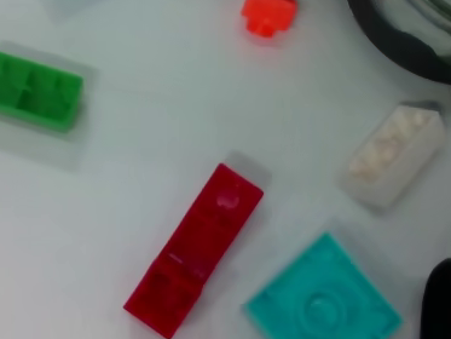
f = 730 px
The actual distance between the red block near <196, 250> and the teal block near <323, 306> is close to 3.8 centimeters.
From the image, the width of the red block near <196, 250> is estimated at 1.5 centimeters.
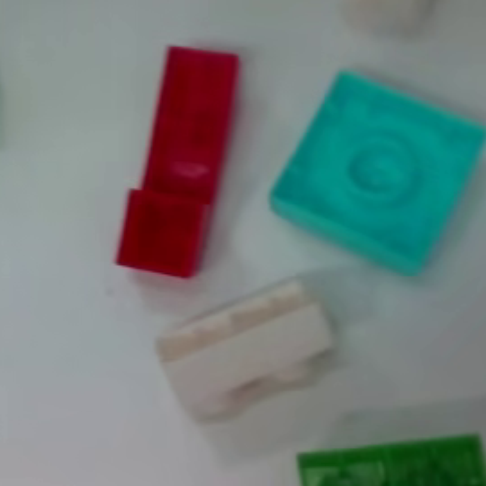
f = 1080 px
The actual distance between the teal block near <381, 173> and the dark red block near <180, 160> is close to 4.0 centimeters.
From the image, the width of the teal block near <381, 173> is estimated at 3.2 centimeters.
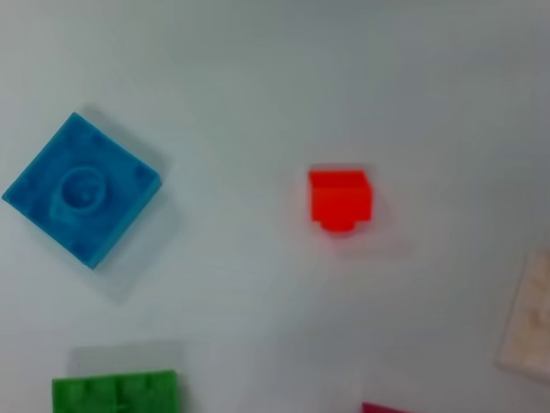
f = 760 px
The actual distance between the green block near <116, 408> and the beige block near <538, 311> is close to 10.7 centimeters.
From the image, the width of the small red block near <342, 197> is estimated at 1.6 centimeters.
